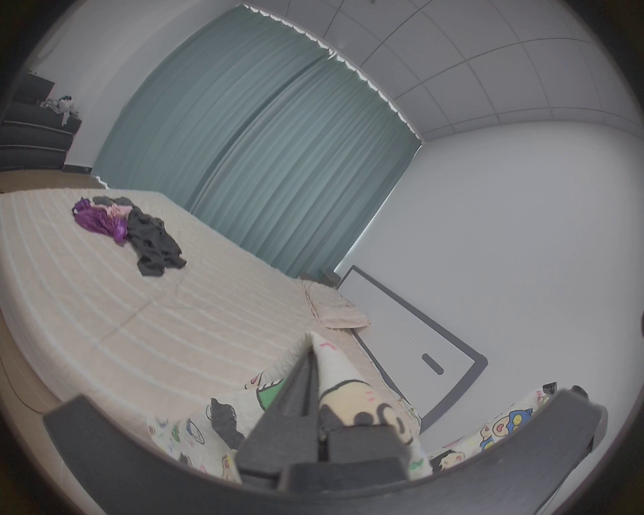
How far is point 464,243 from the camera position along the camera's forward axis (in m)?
0.95

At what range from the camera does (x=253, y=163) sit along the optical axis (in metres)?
1.56

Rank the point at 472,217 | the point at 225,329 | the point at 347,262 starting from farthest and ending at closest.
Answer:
the point at 347,262 → the point at 472,217 → the point at 225,329

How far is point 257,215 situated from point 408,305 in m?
1.60

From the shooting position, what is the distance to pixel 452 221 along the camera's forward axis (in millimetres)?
1115

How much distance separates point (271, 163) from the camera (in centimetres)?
160.9

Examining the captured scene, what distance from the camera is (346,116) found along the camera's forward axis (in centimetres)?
166.3

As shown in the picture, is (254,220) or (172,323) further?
(254,220)

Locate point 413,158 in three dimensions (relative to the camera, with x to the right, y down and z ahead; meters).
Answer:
(1.289, -1.371, 2.049)

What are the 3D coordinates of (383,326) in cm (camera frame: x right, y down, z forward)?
(43.4, 48.6, 112.8)

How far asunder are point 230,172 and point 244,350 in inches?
65.60

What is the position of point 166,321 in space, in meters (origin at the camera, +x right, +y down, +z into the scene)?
(-0.442, 0.184, 0.376)

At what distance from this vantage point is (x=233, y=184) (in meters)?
1.56

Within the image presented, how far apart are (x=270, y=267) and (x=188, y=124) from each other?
1732mm

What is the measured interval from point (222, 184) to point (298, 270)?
124.5 centimetres

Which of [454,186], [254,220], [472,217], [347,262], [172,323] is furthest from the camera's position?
[347,262]

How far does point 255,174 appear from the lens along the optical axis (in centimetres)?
159.7

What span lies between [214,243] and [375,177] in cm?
188.6

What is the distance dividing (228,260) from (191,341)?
74.3cm

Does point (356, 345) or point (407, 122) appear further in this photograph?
point (407, 122)

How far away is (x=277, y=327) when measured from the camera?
766mm

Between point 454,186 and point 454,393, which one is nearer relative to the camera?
point 454,393

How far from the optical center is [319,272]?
6.991ft
